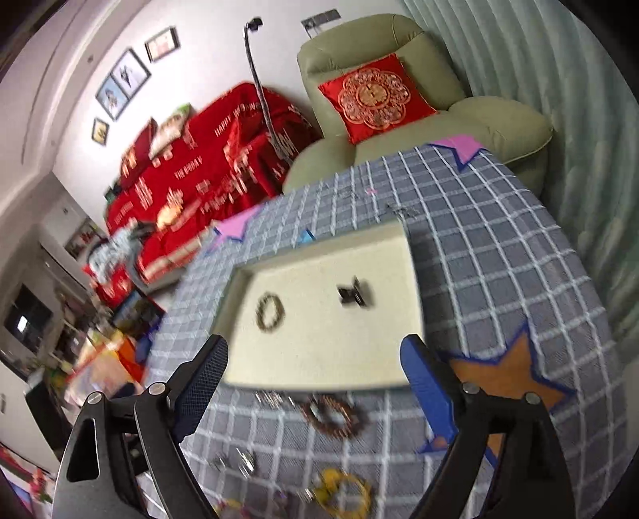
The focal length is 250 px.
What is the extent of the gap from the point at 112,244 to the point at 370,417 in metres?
2.949

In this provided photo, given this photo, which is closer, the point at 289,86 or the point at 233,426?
the point at 233,426

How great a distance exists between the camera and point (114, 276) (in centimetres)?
187.1

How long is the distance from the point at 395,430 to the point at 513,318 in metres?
0.161

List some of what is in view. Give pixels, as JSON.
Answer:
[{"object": "reddish-brown bracelet", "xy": [334, 415]}, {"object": "brown beaded bracelet", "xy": [270, 311]}]

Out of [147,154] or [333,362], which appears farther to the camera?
[147,154]

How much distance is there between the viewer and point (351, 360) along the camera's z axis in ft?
0.817

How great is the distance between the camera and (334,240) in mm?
351

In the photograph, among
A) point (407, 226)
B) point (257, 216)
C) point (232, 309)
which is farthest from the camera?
point (257, 216)

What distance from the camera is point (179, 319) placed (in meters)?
0.482

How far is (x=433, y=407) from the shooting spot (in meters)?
0.071

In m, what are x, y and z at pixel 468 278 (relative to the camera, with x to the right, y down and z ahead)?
(0.177, 0.006, 0.240)

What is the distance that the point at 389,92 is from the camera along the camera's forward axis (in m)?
0.788

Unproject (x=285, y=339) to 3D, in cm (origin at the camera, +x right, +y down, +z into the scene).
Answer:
(-3.5, 8.6, 30.9)

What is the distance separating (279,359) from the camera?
294mm

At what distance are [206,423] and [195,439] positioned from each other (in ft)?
0.112

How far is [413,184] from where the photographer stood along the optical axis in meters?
0.390

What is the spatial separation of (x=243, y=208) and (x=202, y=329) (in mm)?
780
